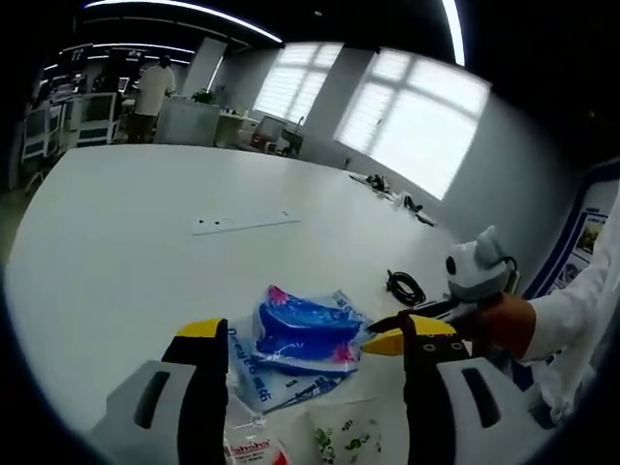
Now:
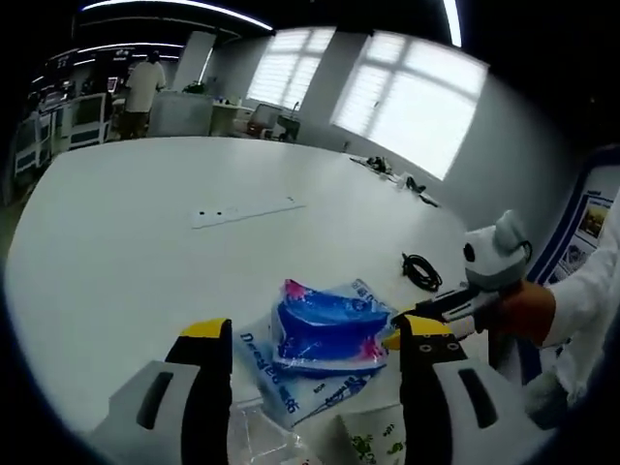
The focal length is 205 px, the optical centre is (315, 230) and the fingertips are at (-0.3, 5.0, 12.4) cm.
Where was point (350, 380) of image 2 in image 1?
[320, 380]
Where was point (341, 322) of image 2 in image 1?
[317, 326]
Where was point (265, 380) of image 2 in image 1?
[243, 369]
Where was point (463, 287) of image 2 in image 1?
[445, 298]
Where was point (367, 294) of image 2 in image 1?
[346, 306]
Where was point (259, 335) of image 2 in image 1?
[241, 331]
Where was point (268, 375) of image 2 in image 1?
[246, 365]
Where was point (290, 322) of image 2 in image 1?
[269, 322]
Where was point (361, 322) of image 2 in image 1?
[336, 327]
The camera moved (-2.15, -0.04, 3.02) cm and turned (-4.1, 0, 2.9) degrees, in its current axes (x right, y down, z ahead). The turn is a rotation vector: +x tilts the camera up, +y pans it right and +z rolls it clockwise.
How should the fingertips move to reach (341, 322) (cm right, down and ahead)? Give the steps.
In image 1: (317, 326)
Lens distortion: too large to triangulate
Estimated depth ~ 19.9 cm
Right of the camera ~ 2.7 cm
Down from the camera ~ 9.6 cm
Offset = (right, down, depth) - fingertips = (2.7, 9.6, 19.9) - (-0.3, 5.0, 12.4) = (3.0, 4.6, 7.5) cm
Between the fingers? no
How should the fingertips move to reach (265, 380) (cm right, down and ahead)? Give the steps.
In image 1: (243, 369)
Lens distortion: significant, but it mostly cancels in the depth
Without the rotation = (243, 369) rotated by (4.1, 0, -2.9) degrees = (253, 352)
Shift in y = 352 - 380 = -28 px
Pixels from centre = 352 - 230 = 122 px
Depth = (focal length * move down - pixels from centre * move ahead) / shift = (205 * (-0.04) - 122 * 3.02) / (-28) = (-8.2 - 368.44) / (-28) = -376.64 / (-28) = 13.5 cm
Right of the camera ~ -4.2 cm
Down from the camera ~ 12.6 cm
Offset = (right, down, depth) - fingertips = (-4.2, 12.6, 13.5) - (-0.3, 5.0, 12.4) = (-3.9, 7.6, 1.1) cm
Between the fingers? no
